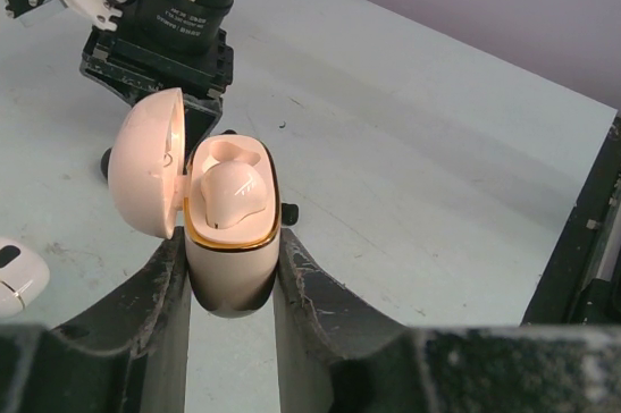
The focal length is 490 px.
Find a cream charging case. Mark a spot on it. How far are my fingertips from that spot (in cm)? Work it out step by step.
Where the fingertips would meet: at (237, 237), depth ≈ 14.9 cm
Cream charging case: at (223, 192), depth ≈ 10.8 cm
Forward = object depth - fingertip depth = 10.8 - 14.9 = -4.1 cm
Right of the fingertips ≈ -0.2 cm
Down from the fingertips ≈ -1.5 cm
Total distance = √(forward² + right² + down²) = √((-4.1)² + (-0.2)² + (-1.5)²) = 4.4 cm
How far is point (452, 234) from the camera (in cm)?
39.6
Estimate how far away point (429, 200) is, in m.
0.422
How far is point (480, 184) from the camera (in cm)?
45.0
